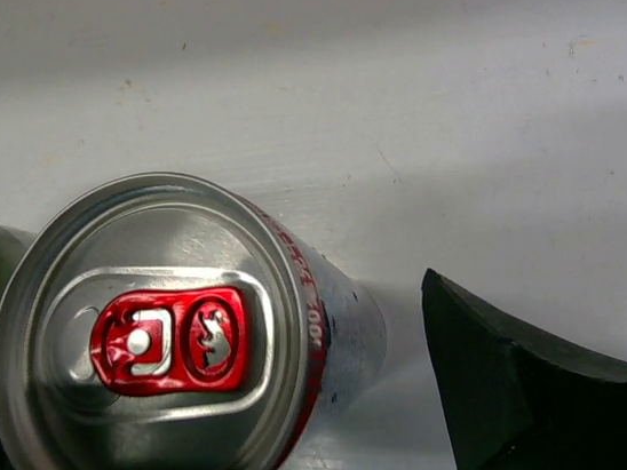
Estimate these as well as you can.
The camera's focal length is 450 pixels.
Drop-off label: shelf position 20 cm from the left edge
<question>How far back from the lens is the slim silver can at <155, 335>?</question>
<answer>74 millimetres</answer>
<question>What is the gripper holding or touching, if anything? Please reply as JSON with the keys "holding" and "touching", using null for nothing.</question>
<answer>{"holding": null, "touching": null}</answer>
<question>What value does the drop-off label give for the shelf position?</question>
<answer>20 cm</answer>
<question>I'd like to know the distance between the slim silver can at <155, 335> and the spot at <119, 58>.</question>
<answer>227 millimetres</answer>
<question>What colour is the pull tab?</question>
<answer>Red</answer>
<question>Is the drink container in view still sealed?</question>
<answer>Yes, it looks unopened.</answer>
